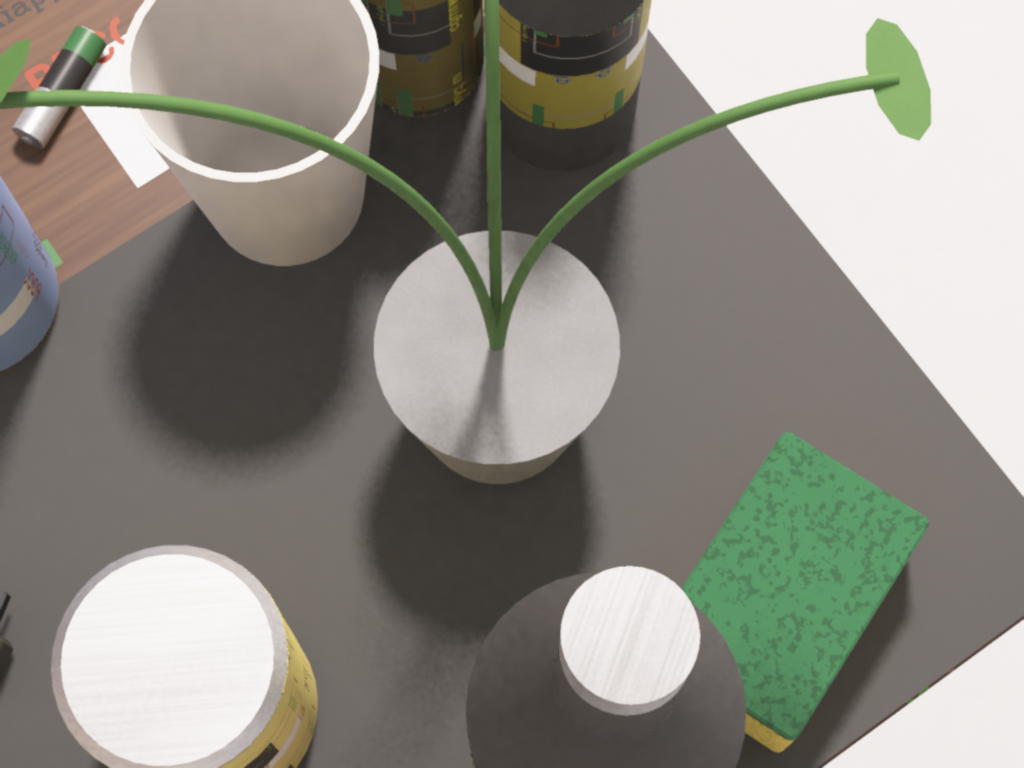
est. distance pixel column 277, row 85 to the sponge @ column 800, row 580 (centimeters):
27.2
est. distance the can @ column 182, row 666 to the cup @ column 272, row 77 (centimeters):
24.7
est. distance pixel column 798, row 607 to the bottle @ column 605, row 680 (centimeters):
28.1
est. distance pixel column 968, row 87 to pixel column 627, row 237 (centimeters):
86.3
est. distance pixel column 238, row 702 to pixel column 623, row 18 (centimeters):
26.2
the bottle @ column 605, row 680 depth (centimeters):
42.7
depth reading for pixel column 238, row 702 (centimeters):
61.7
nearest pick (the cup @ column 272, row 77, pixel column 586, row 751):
pixel column 586, row 751
